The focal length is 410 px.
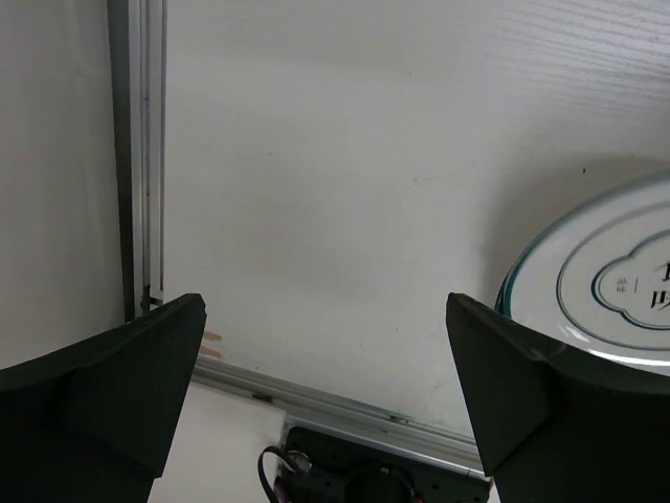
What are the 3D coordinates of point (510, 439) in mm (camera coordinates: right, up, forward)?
(41, -43, 96)

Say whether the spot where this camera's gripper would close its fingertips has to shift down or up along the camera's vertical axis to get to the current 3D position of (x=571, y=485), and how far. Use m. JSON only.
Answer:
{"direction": "down", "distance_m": 0.025}

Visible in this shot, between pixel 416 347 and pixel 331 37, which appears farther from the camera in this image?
pixel 416 347

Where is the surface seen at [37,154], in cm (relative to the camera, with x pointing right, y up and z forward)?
(-23.9, 8.2, 32.1)

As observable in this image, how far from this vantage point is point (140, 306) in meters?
0.414

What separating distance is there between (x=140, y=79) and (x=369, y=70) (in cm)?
19.5

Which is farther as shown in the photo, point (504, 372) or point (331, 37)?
point (331, 37)

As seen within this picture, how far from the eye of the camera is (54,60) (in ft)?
1.043

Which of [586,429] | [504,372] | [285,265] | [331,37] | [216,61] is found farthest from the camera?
[285,265]

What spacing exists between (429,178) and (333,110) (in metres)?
0.083

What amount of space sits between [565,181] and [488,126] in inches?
2.54

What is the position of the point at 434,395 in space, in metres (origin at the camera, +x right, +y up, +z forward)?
(0.085, -0.120, 0.356)

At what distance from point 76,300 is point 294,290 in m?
0.226

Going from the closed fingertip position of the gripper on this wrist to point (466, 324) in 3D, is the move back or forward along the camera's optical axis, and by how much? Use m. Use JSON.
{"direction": "back", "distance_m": 0.022}

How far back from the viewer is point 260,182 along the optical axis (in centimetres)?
31.8

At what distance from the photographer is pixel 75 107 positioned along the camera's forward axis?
0.345 m

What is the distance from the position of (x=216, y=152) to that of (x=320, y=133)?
85 millimetres

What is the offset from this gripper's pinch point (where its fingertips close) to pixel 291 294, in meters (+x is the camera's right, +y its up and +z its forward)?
(-0.034, -0.016, 0.199)

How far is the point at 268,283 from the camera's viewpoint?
1.145ft

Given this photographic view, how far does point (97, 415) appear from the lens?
0.086 metres

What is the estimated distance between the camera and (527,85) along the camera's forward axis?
0.257 metres

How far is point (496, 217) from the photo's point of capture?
29.1 centimetres

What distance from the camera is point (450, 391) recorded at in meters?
0.351

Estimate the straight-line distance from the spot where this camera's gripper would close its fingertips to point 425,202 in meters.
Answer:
0.173

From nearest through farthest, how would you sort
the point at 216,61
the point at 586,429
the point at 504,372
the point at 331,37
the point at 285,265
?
1. the point at 586,429
2. the point at 504,372
3. the point at 331,37
4. the point at 216,61
5. the point at 285,265

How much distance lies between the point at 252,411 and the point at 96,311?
198 mm

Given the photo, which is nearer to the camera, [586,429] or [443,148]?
[586,429]
